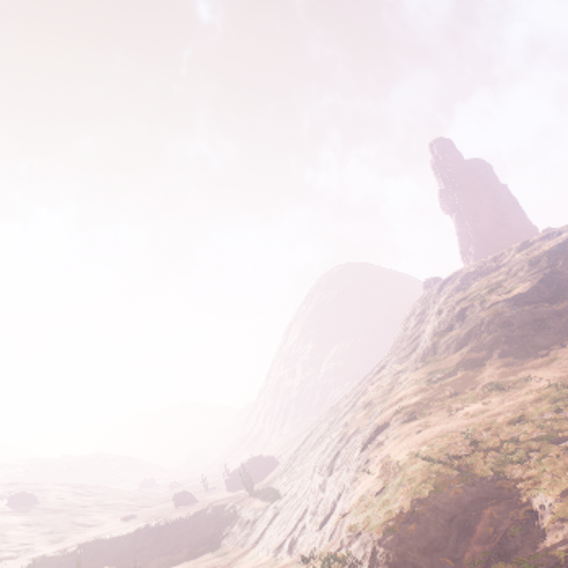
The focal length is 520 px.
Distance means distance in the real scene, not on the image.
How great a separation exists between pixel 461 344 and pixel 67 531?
6491 cm

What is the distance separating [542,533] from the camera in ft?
78.5

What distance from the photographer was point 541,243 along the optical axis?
70.4 metres

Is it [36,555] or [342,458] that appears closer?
[342,458]

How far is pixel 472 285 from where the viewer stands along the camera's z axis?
69.5m

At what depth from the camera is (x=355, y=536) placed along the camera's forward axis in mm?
27717

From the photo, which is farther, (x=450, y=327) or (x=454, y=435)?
(x=450, y=327)

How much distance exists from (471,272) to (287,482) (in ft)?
121

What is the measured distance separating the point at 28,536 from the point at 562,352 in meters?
76.1

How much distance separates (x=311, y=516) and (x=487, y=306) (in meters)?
28.0

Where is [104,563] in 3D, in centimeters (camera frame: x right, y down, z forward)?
(-2254, 3439, 6704)

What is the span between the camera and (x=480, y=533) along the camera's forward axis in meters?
25.1

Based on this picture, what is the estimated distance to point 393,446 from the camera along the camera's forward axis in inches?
1472

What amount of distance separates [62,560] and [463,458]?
58780mm

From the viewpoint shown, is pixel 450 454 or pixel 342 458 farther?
pixel 342 458

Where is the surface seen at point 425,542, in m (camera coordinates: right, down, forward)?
(6.20, 11.46, 25.36)

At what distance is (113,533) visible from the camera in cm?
7136

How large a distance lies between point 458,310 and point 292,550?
103 feet

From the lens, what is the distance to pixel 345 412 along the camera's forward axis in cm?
6527

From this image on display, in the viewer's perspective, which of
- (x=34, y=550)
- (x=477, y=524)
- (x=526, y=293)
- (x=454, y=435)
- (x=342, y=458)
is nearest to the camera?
(x=477, y=524)

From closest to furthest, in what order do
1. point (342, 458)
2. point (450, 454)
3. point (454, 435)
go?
point (450, 454) → point (454, 435) → point (342, 458)

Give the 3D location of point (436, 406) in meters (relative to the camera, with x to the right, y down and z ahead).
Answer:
(11.32, 8.99, 41.58)

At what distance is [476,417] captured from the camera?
1465 inches
